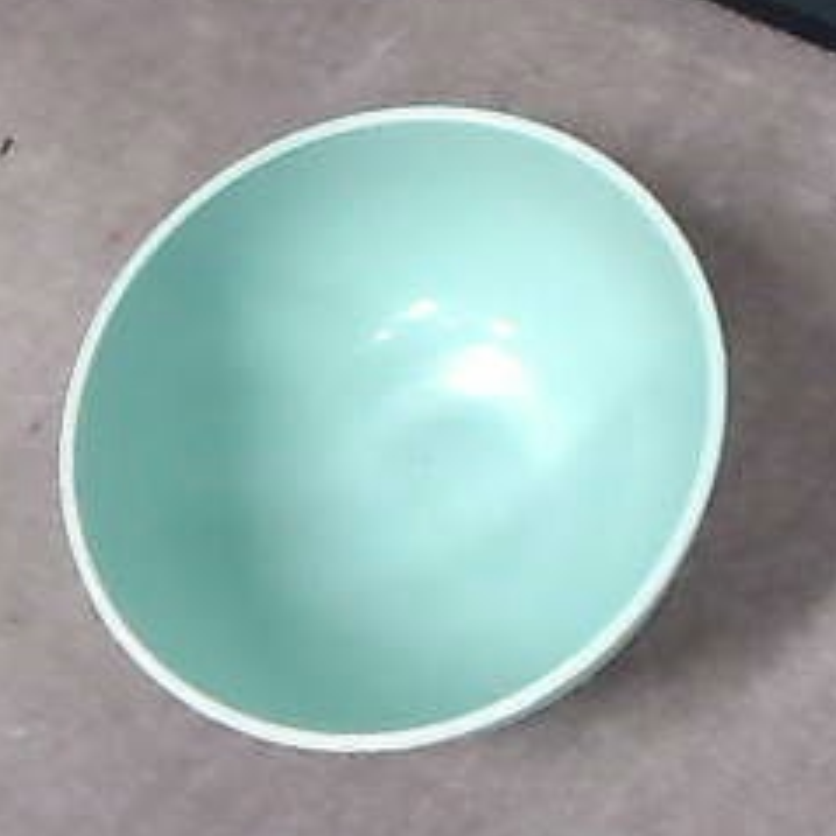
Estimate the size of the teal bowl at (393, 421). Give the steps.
Actual size ≈ 12.2 cm
Edges: (64, 430), (722, 430)
Apparent size = 722 - 64 = 658 px
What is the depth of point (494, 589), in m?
0.31
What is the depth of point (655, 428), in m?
0.29
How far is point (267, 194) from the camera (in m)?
0.31
